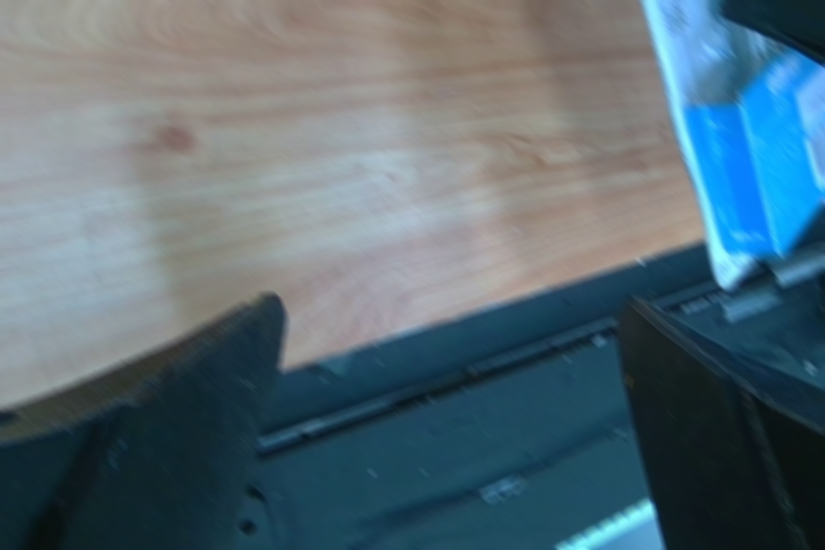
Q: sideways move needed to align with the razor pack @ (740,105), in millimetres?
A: Right 100 millimeters.
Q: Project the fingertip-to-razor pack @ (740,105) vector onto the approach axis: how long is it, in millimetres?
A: 87 millimeters.
